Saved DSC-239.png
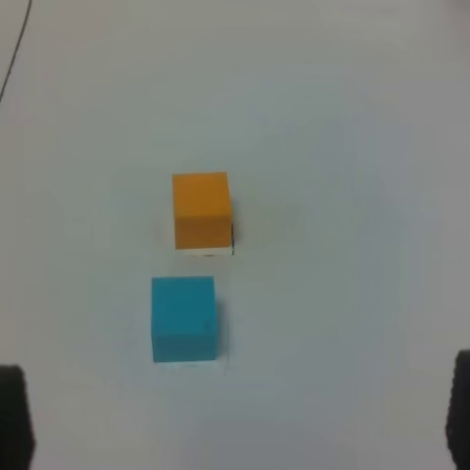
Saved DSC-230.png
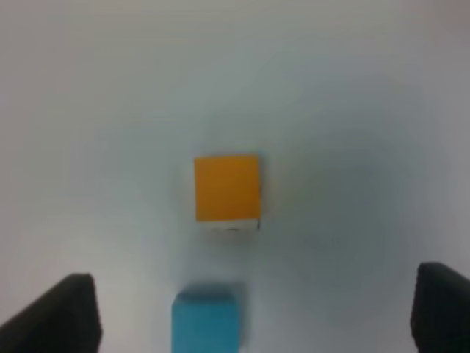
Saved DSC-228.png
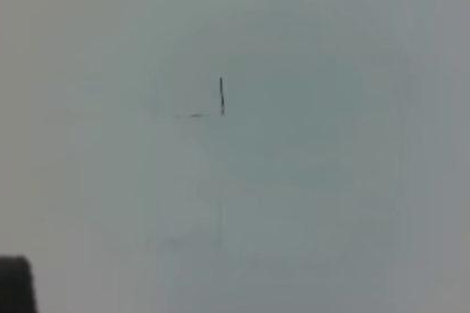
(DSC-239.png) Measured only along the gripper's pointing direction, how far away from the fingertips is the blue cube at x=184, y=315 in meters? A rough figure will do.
0.22 metres

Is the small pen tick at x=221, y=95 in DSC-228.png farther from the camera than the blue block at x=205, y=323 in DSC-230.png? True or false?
true

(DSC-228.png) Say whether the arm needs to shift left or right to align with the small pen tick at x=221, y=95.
left

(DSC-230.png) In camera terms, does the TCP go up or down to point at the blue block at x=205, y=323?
down

